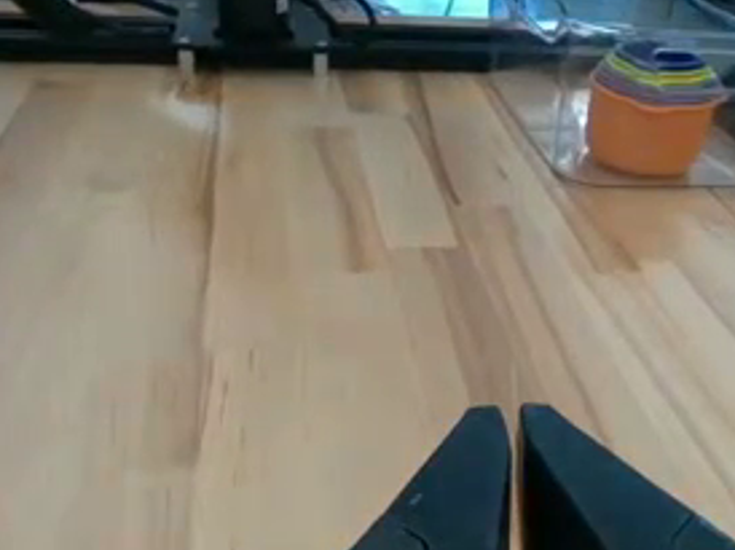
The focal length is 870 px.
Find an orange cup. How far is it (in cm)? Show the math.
Location: (647, 138)
Endpoints: (588, 126), (705, 141)
Size in the image = sqrt((705 - 588)**2 + (141 - 126)**2) = 118 px
Physical size ~ 7.7 cm
Depth = focal length * physical size / size in the image = 870 * 7.7 / 118 = 56.8 cm
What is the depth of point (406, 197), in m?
0.538
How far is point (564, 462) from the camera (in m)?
0.087
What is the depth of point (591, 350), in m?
0.416
